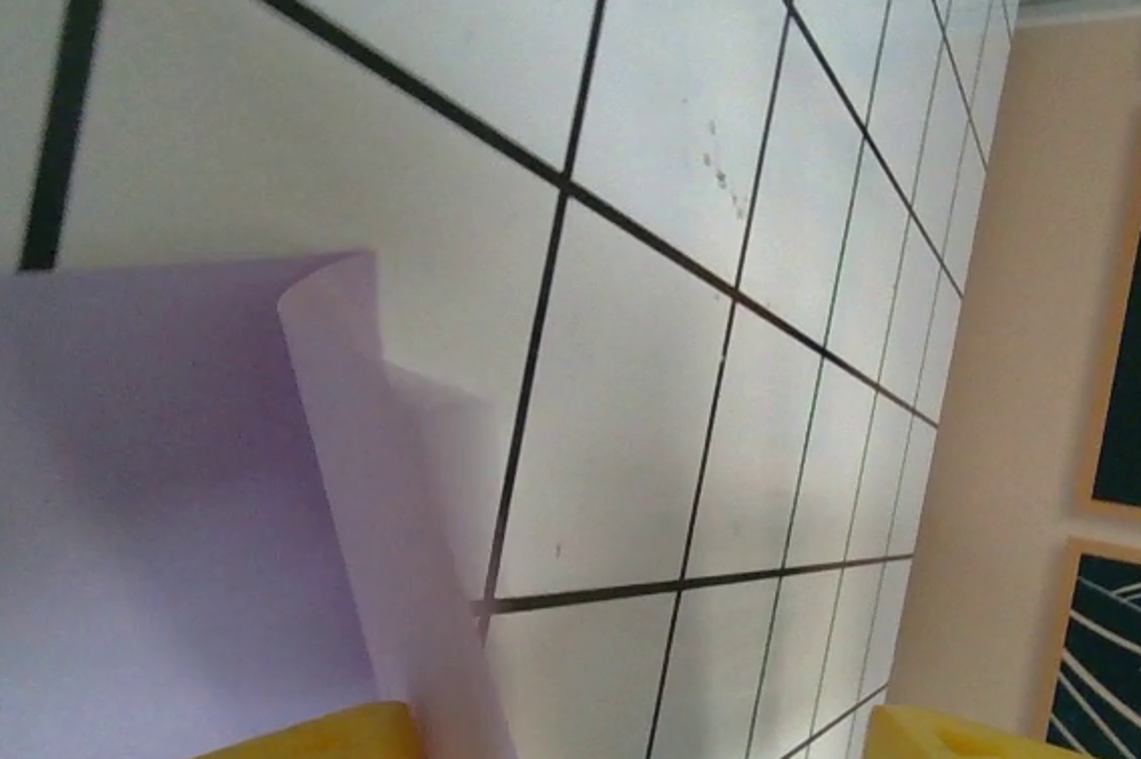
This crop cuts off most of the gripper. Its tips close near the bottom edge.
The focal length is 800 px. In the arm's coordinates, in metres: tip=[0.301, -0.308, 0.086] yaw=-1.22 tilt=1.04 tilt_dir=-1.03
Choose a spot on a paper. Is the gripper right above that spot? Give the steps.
Paper: pixel (169, 527)
Going straight down, the gripper lands at: (244, 592)
Offset right in the picture ≈ -0.010 m
Offset up in the picture ≈ 0.014 m
Picture right, in the arm's axes = (cos(yaw), sin(yaw)) = (cos(-1.22), sin(-1.22)) = (0.344, -0.939)
Picture up, in the arm's axes = (-sin(yaw), cos(yaw)) = (0.939, 0.344)
Move = offset right * picture right + offset up * picture up = -0.010 * (0.344, -0.939) + 0.014 * (0.939, 0.344) = (0.010, 0.014) m
New position = tip + move = (0.301, -0.308) + (0.010, 0.014) = (0.311, -0.294) m
Distance to move = sqrt(0.010^2 + 0.014^2) = 0.017 m
Lined up (within 0.02 m)? 0.017 < 0.02, so yes
